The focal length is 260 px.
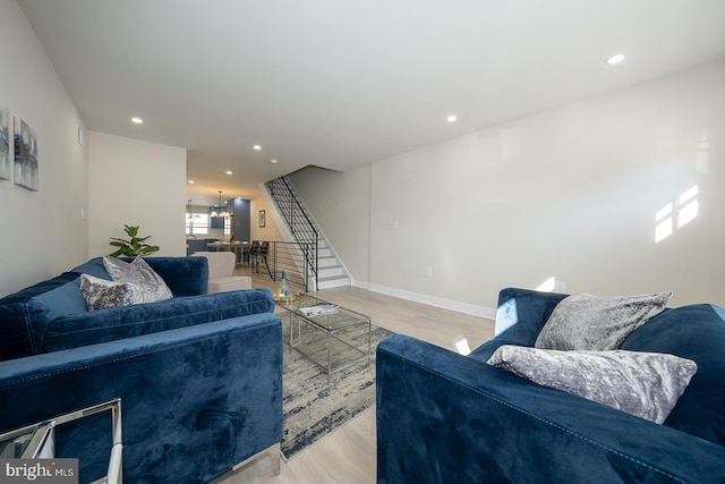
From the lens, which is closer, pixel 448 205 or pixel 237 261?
pixel 448 205

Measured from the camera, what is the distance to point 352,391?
5.87 ft

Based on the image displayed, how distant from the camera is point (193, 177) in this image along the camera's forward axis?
6.25 m

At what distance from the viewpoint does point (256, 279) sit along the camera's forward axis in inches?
235

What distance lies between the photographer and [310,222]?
6.67 m

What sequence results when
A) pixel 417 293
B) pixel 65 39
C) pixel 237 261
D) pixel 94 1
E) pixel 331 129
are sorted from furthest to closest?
pixel 237 261, pixel 417 293, pixel 331 129, pixel 65 39, pixel 94 1

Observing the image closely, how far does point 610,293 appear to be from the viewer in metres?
2.51

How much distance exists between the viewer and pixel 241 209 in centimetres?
987

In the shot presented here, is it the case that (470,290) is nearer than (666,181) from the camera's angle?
No

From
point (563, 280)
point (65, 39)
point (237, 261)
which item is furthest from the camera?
point (237, 261)

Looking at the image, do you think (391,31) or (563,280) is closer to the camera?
(391,31)

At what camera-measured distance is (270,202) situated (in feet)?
21.4

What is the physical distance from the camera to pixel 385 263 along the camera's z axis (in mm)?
4699

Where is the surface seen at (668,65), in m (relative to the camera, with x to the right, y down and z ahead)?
(2.48, -1.43, 2.08)

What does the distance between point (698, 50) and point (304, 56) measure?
2.95 m

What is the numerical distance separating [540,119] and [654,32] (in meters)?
1.15

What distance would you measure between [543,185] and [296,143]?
3.30 meters

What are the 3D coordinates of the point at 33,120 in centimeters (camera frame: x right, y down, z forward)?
(-233, -86, 182)

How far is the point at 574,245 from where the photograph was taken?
106 inches

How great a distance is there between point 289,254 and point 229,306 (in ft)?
16.1

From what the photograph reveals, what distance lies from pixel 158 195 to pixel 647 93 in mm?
6005

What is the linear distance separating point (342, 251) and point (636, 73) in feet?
15.8

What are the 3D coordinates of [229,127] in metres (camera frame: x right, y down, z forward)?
(-1.71, -1.47, 3.31)
